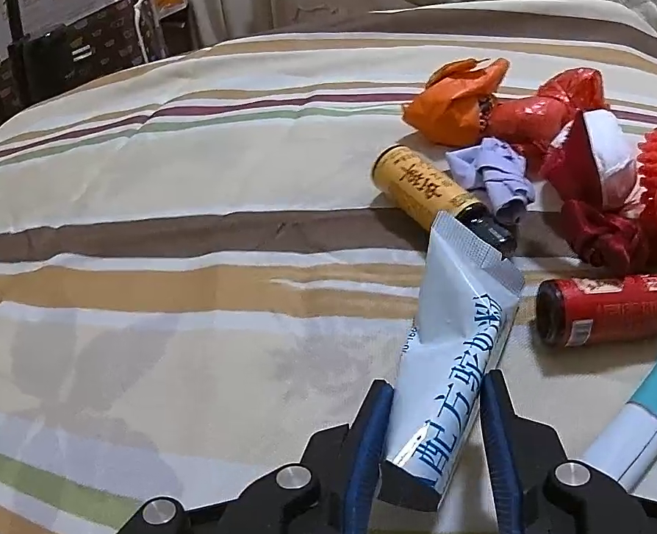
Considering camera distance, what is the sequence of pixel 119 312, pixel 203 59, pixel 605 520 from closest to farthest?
pixel 605 520 → pixel 119 312 → pixel 203 59

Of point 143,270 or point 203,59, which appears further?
point 203,59

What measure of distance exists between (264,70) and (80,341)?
259 millimetres

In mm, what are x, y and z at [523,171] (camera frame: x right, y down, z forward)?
(88, -45, 189)

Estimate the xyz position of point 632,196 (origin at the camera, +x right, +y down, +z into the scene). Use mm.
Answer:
(134, -34, 167)

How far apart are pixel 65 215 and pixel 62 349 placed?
0.11 meters

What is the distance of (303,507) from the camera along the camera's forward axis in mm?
71

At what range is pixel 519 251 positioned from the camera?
0.17m

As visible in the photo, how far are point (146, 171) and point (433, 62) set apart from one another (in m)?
0.23

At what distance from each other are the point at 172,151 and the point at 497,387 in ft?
0.81

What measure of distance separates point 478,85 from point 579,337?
15.3 centimetres

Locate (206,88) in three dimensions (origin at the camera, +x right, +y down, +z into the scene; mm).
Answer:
(-104, -141, 337)

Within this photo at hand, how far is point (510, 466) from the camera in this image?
0.07 meters

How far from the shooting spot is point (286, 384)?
14.8cm

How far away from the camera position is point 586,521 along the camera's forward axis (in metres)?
0.05

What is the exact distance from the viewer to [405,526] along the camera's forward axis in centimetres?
11.0

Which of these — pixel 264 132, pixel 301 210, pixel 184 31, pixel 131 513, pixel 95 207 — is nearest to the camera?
pixel 131 513

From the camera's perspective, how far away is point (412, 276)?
0.17 metres

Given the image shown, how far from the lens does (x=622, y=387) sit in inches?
4.93

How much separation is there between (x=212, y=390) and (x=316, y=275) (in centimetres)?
6.2

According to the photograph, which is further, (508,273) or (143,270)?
(143,270)

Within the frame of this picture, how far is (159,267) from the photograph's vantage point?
0.651 feet

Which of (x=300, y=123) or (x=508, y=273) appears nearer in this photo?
(x=508, y=273)
